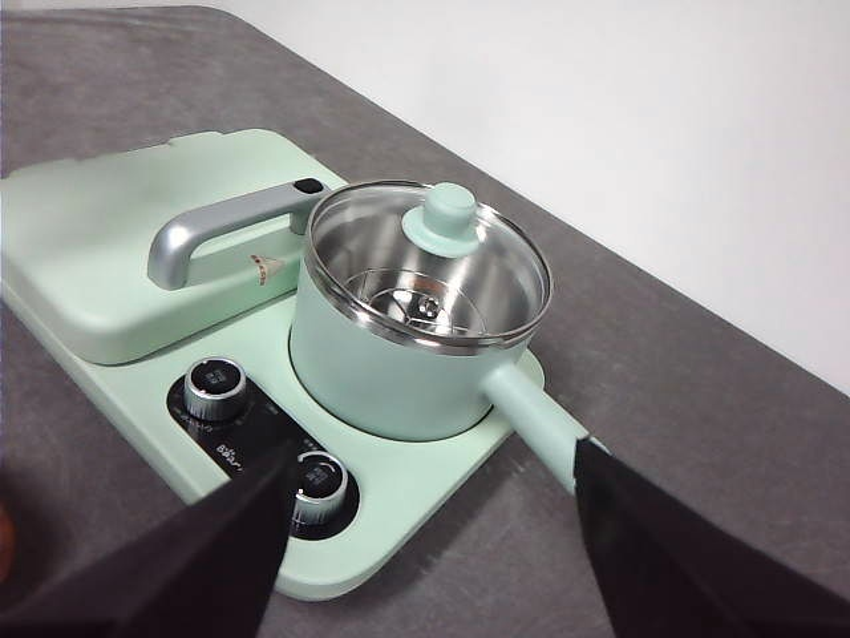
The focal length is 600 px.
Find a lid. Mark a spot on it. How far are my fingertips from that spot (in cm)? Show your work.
Where the fingertips would meet: pixel (440, 460), depth ≈ 12.3 cm
Lid: pixel (415, 259), depth ≈ 37.3 cm
Forward = object depth − fingertip depth = 37.3 − 12.3 = 25.0 cm
Right of the fingertips ≈ -1.4 cm
Down from the fingertips ≈ -6.5 cm
Distance = √(forward² + right² + down²) = √(25.0² + (-1.4)² + (-6.5)²) = 25.9 cm
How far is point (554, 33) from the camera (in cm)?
71.0
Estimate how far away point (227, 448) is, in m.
0.337
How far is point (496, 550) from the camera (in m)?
0.401
